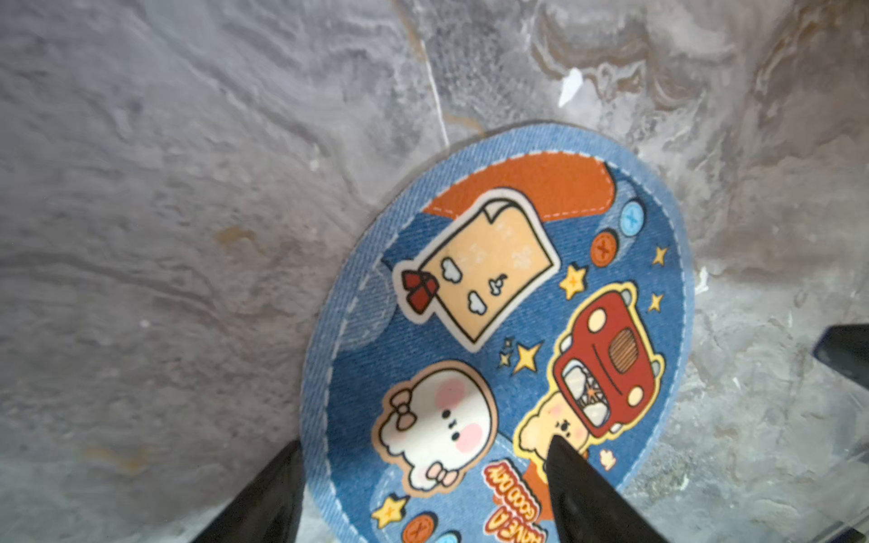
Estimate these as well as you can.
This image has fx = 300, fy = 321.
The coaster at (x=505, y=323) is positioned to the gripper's right.
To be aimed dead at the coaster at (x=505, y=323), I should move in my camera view up.
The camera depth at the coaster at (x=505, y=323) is 0.110 m.
